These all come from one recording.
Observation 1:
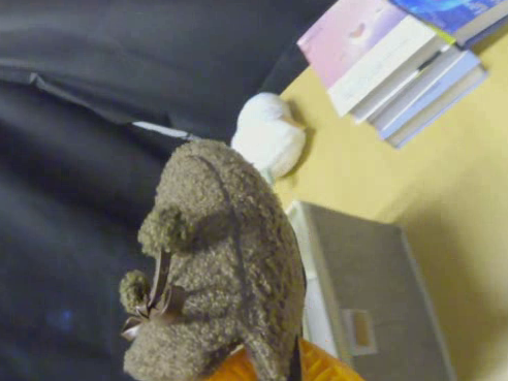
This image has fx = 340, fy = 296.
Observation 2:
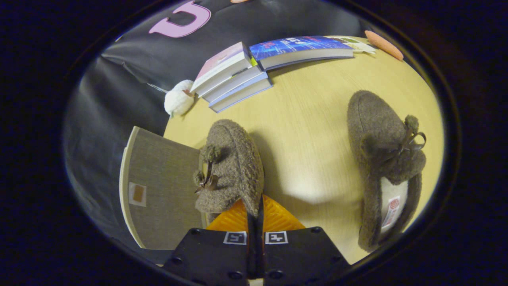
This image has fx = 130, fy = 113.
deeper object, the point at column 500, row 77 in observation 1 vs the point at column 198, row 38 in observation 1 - The point at column 198, row 38 in observation 1.
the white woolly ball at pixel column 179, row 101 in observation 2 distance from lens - 39.0 cm.
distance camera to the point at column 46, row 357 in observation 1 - 45.3 cm.
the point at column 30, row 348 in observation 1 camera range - 44.7 cm.
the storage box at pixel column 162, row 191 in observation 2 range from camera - 17.8 cm.
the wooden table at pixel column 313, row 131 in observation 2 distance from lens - 18.9 cm.
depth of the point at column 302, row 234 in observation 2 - 6.2 cm.
